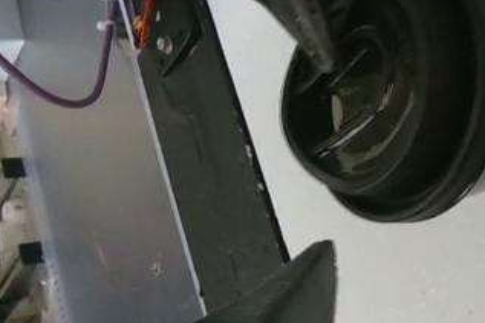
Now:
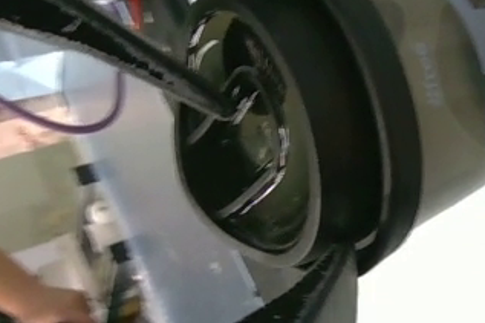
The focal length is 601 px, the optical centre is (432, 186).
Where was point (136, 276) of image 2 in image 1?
[45, 280]
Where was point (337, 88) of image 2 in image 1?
[456, 36]
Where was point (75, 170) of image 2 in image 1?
[2, 162]
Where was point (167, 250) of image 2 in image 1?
[94, 252]
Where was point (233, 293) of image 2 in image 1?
[170, 295]
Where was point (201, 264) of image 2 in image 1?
[136, 266]
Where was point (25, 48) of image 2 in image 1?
out of view
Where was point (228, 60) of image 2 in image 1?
[354, 11]
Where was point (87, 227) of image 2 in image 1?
out of view
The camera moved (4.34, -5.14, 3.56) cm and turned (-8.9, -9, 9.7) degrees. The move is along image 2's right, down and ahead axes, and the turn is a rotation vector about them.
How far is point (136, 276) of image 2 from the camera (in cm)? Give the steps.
Same point in image 1: (45, 280)
Lens distortion: too large to triangulate
Depth by eye ≈ 82.6 cm
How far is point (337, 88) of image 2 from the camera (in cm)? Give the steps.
Same point in image 1: (456, 36)
Lens distortion: small
With the camera's turn undone = (456, 36) rotated by (8.9, 9, -9.7) degrees = (520, -82)
Shift in x = 520 - 337 = 183 px
Pixels from centre = 520 - 432 = 88 px
Depth = (focal length · move right - pixels from centre · move ahead) / shift = (601 · 4.34 - 88 · 3.56) / 183 = (2608.34 - 313.28) / 183 = 2295.06 / 183 = 12.5 cm
